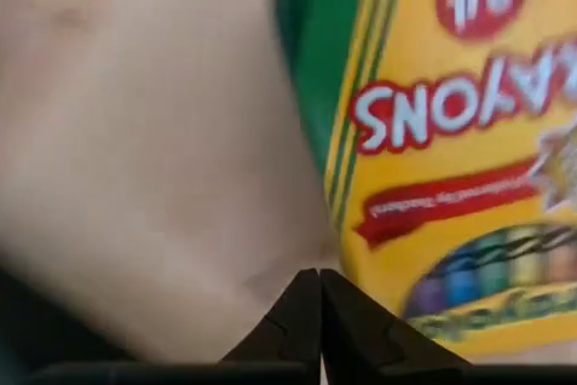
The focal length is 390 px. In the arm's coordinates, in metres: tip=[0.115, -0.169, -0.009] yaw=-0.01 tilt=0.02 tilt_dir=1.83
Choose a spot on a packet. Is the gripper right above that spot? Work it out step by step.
Packet: pixel (483, 103)
Where the gripper would land: (316, 265)
Error right in the picture ~ 0.029 m
Error up in the picture ~ 0.050 m
Picture right, in the arm's axes = (cos(yaw), sin(yaw)) = (cos(-0.01), sin(-0.01)) = (1.000, -0.010)
Picture up, in the arm's axes = (-sin(yaw), cos(yaw)) = (0.010, 1.000)
Move = error right * picture right + error up * picture up = 0.029 * (1.000, -0.010) + 0.050 * (0.010, 1.000) = (0.030, 0.050) m
Target = tip + move = (0.115, -0.169) + (0.030, 0.050) = (0.145, -0.119) m
Distance to move = sqrt(0.030**2 + 0.050**2) = 0.058 m
Lined up (within 0.02 m)? 0.058 >= 0.02, so no
